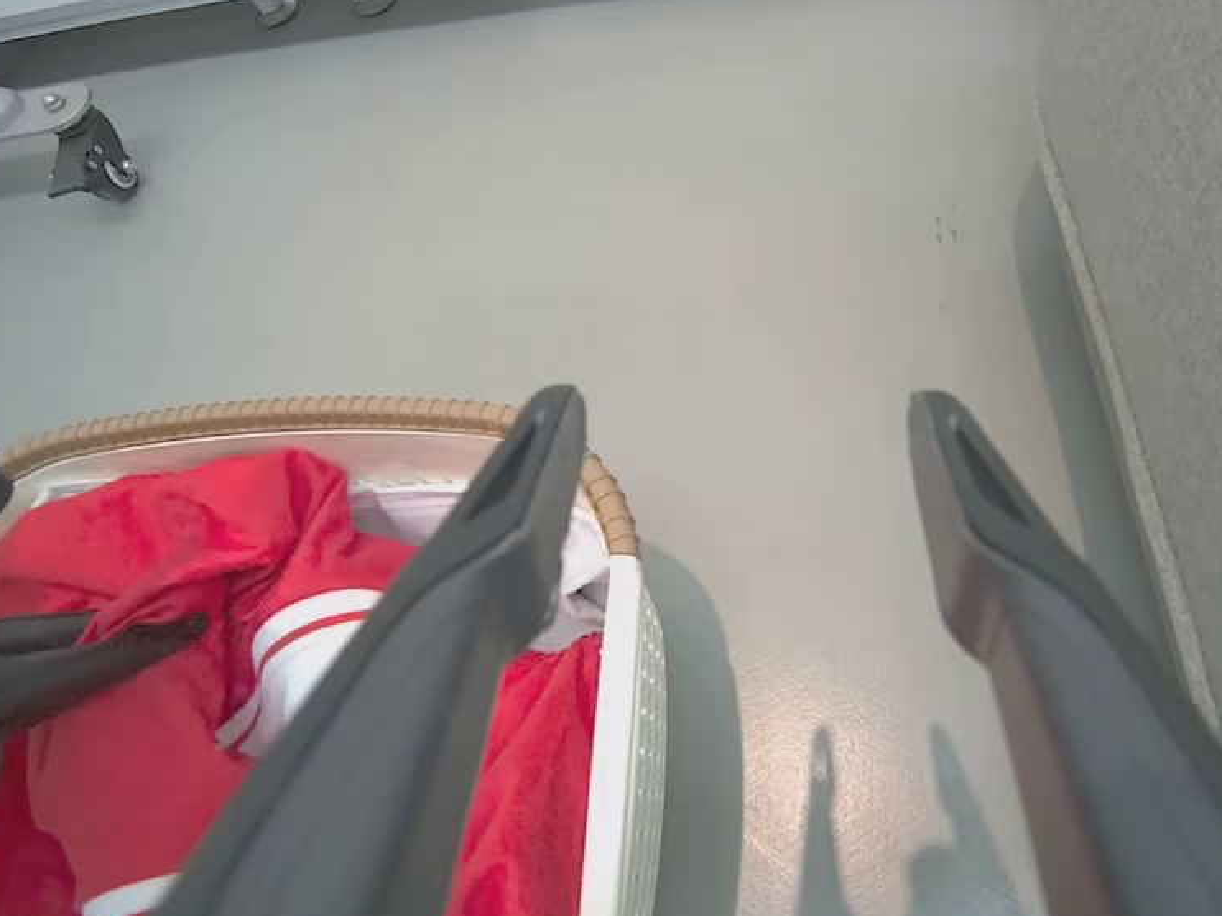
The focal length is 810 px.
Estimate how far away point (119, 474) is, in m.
0.321
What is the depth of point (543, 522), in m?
0.088
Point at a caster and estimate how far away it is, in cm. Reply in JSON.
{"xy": [96, 158], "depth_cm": 56.9}
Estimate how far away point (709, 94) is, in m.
0.562
